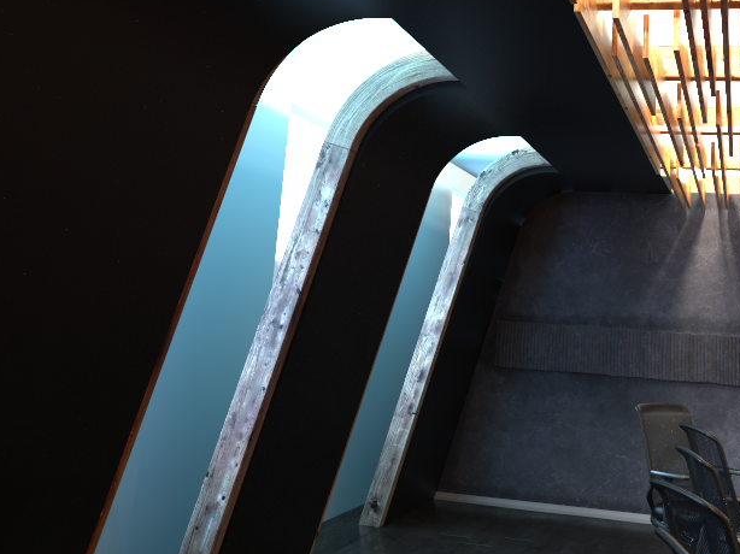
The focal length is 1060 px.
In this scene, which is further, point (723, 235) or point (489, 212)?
point (723, 235)

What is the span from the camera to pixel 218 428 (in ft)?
24.8

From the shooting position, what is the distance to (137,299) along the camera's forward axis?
460 cm

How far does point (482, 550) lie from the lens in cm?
870

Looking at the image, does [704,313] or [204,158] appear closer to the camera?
[204,158]

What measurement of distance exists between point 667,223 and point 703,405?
173 centimetres

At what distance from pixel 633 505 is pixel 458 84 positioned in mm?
5691

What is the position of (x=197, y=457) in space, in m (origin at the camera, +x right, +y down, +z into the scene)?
(-1.10, 1.12, 7.30)

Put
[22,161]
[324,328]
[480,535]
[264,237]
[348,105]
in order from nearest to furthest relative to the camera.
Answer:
[22,161] → [348,105] → [324,328] → [264,237] → [480,535]

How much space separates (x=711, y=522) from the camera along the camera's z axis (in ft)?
11.6

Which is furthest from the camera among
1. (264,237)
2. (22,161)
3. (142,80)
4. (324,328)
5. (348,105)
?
(264,237)

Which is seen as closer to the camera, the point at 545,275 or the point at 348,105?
the point at 348,105

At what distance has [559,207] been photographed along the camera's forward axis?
1071 centimetres

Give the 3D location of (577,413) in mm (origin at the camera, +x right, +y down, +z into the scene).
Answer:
(2017, 1303, 10567)

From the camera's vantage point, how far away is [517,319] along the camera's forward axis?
10805mm

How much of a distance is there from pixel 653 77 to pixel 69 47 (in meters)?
2.71

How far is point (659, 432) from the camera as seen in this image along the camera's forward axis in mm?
7786

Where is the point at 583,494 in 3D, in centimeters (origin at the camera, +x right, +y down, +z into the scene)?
(204, 203, 1052)

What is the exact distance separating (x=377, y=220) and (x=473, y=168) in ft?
20.8

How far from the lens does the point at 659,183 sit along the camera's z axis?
9513 mm

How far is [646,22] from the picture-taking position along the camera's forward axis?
14.9ft

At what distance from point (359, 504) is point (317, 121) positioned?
3.66 meters

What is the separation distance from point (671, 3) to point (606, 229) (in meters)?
6.41
